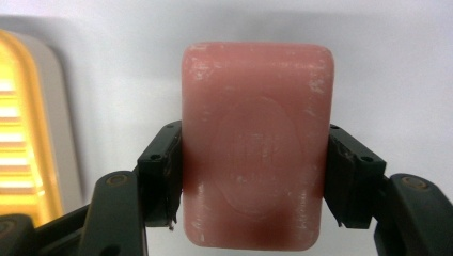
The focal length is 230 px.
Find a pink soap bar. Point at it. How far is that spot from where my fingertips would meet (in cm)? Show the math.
Where the fingertips would meet: pixel (244, 141), depth ~ 11.2 cm
Pink soap bar: pixel (256, 84), depth ~ 7.3 cm
Forward = object depth - fingertip depth = 7.3 - 11.2 = -3.9 cm
Right of the fingertips ~ 0.1 cm
Down from the fingertips ~ -2.0 cm
Straight-line distance = sqrt(forward**2 + right**2 + down**2) = sqrt((-3.9)**2 + 0.1**2 + (-2.0)**2) = 4.4 cm
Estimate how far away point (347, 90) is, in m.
0.153
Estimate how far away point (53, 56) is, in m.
0.147
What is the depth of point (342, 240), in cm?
17.8
